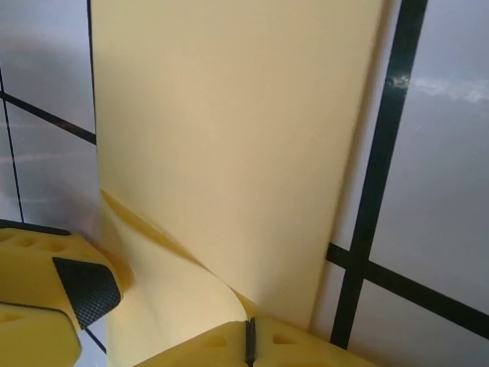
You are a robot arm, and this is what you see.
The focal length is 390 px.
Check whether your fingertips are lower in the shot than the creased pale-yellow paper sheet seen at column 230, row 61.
Yes.
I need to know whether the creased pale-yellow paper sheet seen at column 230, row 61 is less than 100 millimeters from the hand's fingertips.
Yes.
